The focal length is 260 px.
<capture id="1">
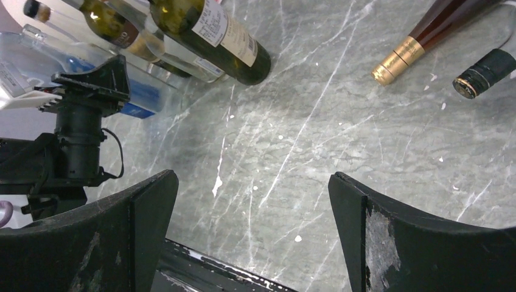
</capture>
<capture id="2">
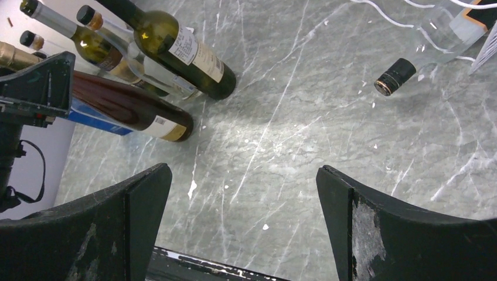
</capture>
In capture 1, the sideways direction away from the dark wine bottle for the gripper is left.
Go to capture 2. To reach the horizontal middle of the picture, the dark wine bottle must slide right.
